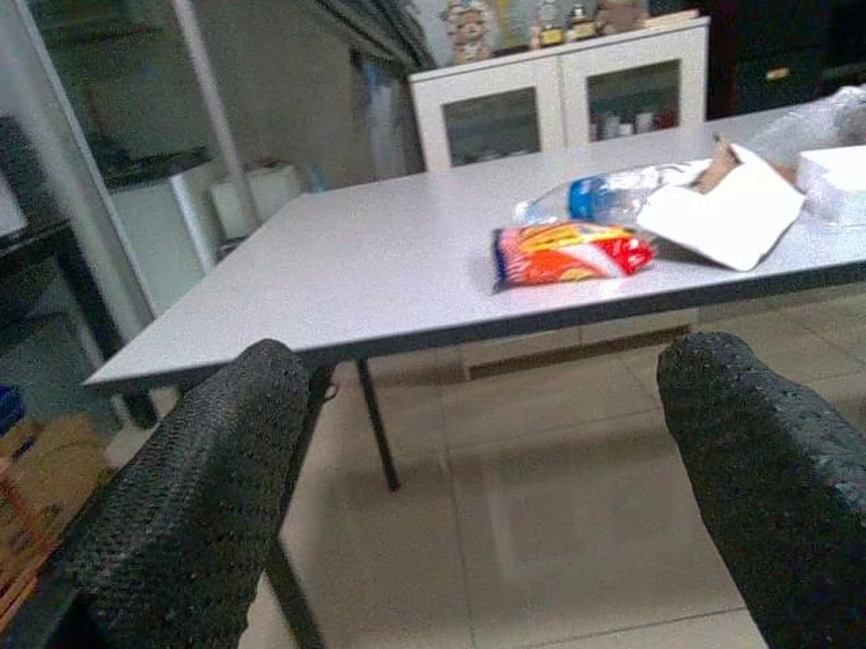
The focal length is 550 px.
1. Need depth of the snack bag seen at 573,250 from the camera. Use centimetres. Round it. Just the number.
44
2. I'm curious how long the snack bag seen at 573,250 is. Use centimetres. Round it. Just the number.
12
